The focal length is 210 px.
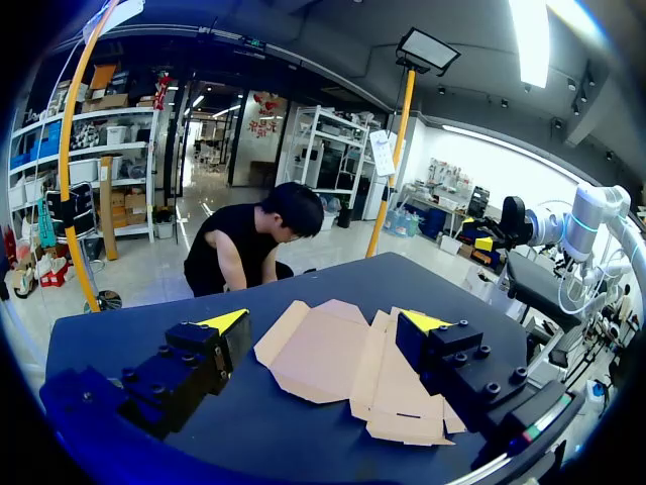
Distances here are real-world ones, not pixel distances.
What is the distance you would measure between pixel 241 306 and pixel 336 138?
3.082m

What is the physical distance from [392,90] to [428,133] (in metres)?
1.455

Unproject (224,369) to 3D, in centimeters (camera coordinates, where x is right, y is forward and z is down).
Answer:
(-4.7, 7.8, 6.2)

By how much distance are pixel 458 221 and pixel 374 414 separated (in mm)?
4441

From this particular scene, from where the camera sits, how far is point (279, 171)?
3.349m

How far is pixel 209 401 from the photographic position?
0.651 feet

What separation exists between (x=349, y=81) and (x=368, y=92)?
55.6cm

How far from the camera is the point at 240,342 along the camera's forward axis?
0.321 ft

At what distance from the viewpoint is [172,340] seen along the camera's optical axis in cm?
6.6

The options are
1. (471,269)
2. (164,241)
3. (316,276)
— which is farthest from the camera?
(471,269)

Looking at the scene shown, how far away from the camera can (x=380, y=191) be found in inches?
163.94

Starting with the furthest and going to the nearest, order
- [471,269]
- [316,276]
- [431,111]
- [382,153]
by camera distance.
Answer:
[431,111] > [471,269] > [382,153] > [316,276]

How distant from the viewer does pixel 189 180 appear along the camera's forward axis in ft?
11.823

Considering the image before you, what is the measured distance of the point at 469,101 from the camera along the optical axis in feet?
10.068

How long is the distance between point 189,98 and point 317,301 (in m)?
3.119

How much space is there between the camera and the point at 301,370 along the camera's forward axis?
0.296 m

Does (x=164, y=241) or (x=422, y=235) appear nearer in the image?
(x=164, y=241)

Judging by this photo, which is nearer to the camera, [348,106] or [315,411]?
[315,411]

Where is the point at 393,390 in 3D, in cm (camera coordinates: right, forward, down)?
(11.5, 27.6, 25.8)

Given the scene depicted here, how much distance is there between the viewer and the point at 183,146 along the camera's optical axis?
2.131 metres

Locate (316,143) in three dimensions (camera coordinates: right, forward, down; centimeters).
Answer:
(-12.1, 295.3, -137.5)

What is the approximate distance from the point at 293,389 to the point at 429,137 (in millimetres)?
5388

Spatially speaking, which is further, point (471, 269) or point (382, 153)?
point (471, 269)
